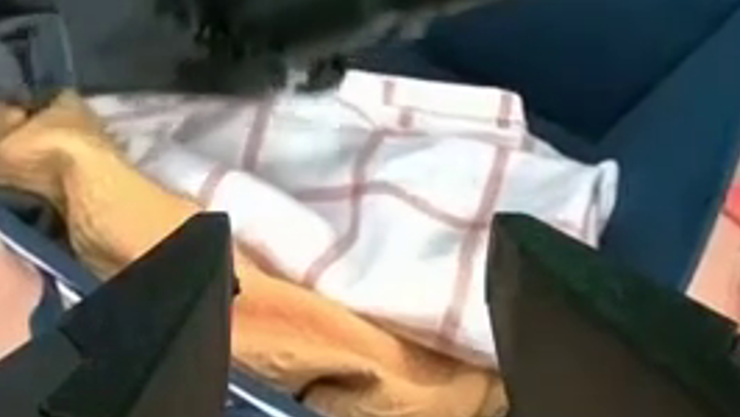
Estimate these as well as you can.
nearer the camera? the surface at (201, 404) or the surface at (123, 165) The surface at (201, 404)
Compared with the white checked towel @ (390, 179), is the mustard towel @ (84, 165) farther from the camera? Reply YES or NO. NO
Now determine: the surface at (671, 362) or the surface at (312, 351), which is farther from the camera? The surface at (312, 351)
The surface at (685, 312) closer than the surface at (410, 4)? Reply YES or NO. YES
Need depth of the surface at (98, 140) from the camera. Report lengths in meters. 0.340 meters
